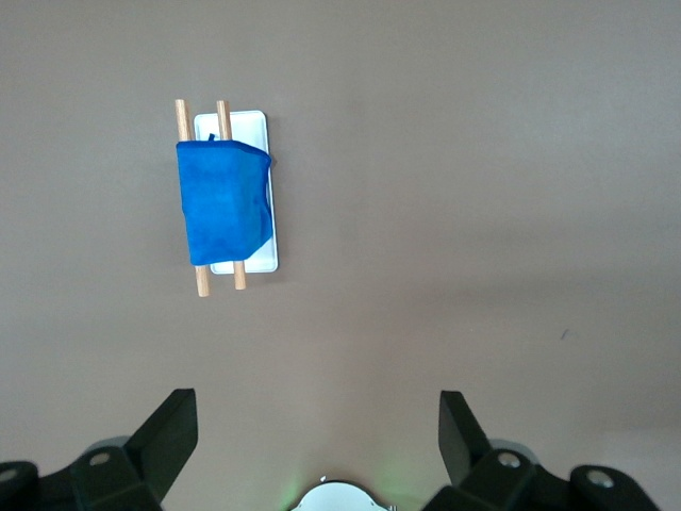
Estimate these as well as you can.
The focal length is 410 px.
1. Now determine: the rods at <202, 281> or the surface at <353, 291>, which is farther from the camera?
the surface at <353, 291>
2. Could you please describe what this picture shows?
The picture shows a plain greyish-beige surface with a blue cloth draped over two wooden rods and a white rounded rectangular object, while black gripper fingers appear at the bottom edge.
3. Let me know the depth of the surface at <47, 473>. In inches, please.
~28.9 inches
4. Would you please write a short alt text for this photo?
A blue cloth and two wooden rods rest on a white tray-like object, seen from above a robot gripper.
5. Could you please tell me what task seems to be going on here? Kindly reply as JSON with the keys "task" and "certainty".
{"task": "handling a blue cloth, wooden rods and a white tray-like object, perhaps to pick them up or arrange them", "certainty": "low"}
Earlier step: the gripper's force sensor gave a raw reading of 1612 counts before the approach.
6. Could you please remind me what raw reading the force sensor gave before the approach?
1612 counts
